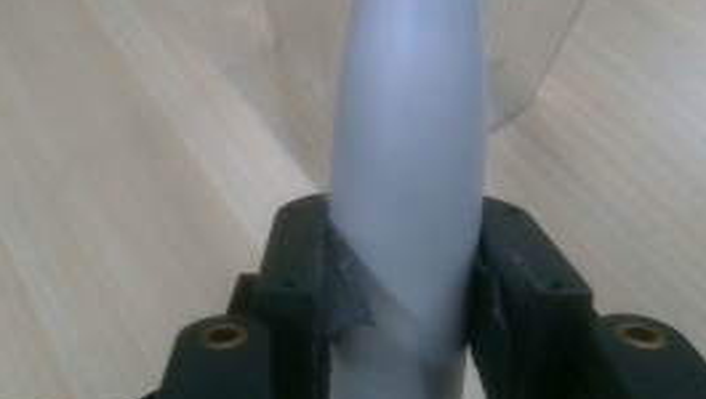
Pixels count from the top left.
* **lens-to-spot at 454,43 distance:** 81 mm
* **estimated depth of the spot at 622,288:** 218 mm
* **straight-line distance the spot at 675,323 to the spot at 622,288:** 21 mm
